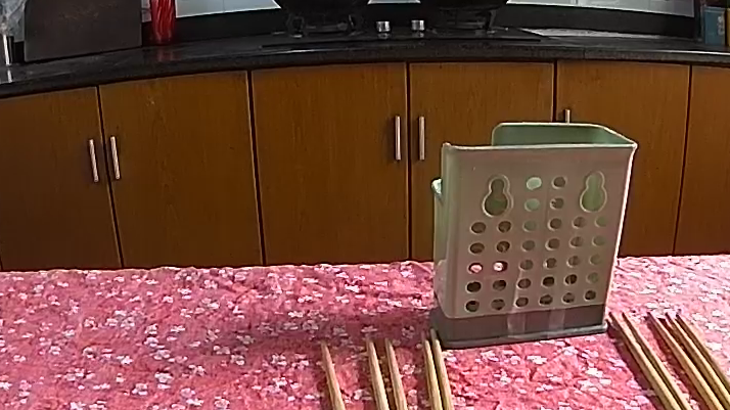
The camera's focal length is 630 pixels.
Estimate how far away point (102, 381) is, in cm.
40.3
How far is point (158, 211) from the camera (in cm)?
157.1
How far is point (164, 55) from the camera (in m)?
1.583
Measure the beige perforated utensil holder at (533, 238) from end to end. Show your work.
Real size ≈ 15.9 cm
Edges: (532, 341), (536, 122)
Apparent size = √((536 − 532)² + (341 − 122)²) = 219 px
